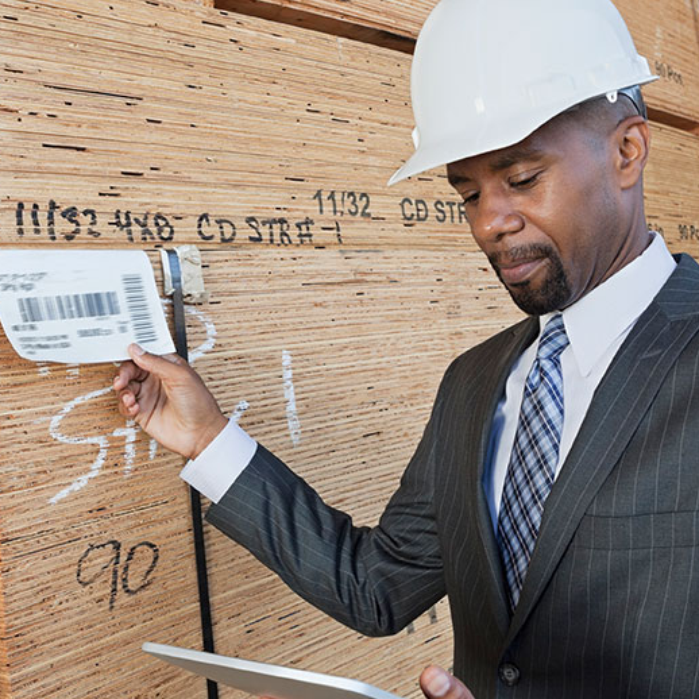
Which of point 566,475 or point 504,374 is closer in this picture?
point 566,475

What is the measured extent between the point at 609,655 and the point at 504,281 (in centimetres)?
46

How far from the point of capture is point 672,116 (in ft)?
7.15

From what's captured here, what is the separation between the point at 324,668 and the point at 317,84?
0.91 m

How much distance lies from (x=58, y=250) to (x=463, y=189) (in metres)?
0.51

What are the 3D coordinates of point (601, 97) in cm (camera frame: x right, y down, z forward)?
(31, -31, 107)

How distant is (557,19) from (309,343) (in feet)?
1.89

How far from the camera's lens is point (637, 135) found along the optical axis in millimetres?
1080

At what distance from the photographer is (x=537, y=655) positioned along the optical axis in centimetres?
101

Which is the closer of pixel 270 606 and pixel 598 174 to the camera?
pixel 598 174

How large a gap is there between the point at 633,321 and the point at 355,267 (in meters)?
0.48

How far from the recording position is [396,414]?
146cm

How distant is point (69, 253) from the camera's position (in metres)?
1.05

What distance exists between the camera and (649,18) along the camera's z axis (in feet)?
6.85

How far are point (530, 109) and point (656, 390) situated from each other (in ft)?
1.18

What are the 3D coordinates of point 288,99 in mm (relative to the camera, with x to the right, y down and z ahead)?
(-93, -381, 1318)

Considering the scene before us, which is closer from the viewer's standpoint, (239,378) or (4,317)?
(4,317)

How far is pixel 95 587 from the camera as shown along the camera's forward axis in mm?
1071

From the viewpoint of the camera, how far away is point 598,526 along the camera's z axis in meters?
0.97

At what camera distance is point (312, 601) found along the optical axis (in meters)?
1.23

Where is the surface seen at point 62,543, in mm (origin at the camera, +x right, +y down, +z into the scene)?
(-344, 233, 1045)
